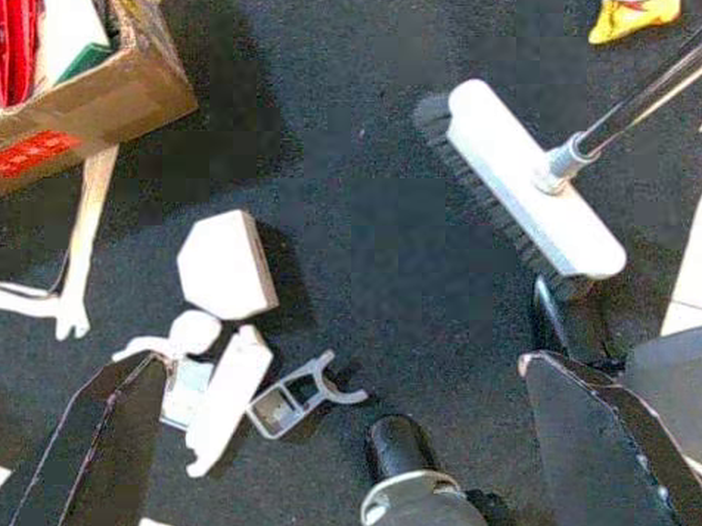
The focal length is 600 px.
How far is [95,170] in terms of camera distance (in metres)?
0.661

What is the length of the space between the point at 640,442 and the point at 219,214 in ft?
2.007

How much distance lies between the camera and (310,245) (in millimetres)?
650

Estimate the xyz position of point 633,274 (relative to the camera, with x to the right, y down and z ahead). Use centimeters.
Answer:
(29.4, 1.3, 64.7)

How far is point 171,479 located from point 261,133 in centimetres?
39.9

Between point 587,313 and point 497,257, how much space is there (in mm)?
105

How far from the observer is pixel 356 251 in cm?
64.9

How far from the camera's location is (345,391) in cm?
64.5

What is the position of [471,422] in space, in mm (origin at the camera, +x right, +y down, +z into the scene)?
(127, 170, 641)

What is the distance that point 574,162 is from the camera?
18.39 inches

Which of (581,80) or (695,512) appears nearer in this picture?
(695,512)

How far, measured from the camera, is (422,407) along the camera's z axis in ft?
2.108

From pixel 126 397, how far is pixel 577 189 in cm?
63.2

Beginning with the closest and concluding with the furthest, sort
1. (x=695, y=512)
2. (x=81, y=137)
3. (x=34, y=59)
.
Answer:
1. (x=695, y=512)
2. (x=34, y=59)
3. (x=81, y=137)

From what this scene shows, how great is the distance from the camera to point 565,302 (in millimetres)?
613

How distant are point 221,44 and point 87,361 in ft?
1.265

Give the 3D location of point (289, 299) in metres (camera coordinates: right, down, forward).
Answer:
(-0.067, 0.040, 0.648)

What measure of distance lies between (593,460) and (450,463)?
0.588m

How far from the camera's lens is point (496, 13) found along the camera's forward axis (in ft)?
2.154

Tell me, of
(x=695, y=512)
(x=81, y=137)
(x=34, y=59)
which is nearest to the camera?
(x=695, y=512)

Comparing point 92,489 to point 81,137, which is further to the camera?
point 81,137

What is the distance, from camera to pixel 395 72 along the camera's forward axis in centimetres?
65.6

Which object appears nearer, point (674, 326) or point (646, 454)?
point (646, 454)
